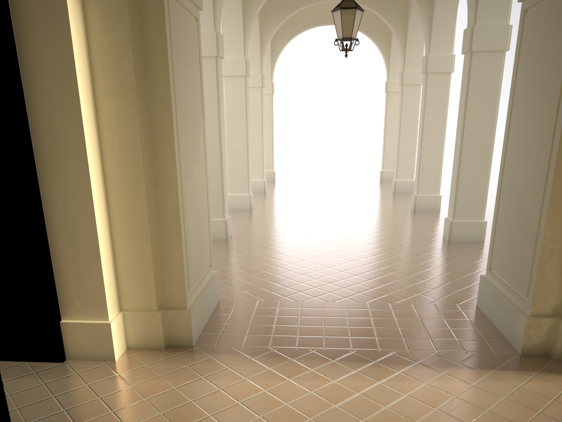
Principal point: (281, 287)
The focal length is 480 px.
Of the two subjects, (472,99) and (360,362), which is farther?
(472,99)

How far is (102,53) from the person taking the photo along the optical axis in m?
4.38

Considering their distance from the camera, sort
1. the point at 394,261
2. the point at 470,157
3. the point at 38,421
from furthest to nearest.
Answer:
1. the point at 470,157
2. the point at 394,261
3. the point at 38,421

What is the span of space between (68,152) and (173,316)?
6.29 ft

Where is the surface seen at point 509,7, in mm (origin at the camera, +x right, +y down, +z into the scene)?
(4060, -4985, 8557)

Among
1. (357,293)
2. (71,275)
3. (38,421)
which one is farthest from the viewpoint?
(357,293)

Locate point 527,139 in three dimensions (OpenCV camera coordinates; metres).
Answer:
(2.61, -1.57, 5.08)

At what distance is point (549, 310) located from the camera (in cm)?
493

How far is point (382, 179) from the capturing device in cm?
2078

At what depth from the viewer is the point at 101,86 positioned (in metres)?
4.46

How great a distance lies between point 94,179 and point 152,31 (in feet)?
4.76

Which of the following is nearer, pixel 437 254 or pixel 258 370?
pixel 258 370

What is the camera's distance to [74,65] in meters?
4.14

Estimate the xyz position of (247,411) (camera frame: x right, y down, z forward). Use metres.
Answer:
(-0.29, 1.05, 4.09)

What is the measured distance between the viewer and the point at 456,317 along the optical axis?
19.8 ft

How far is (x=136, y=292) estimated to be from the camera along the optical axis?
16.7 feet

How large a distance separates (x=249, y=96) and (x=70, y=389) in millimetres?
14273

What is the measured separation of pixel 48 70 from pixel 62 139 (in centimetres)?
58

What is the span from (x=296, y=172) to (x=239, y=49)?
1258 centimetres

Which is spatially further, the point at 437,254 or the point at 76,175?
the point at 437,254

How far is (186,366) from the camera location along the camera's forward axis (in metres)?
4.88

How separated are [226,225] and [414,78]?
978 centimetres

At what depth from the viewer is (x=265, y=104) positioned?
2019 centimetres
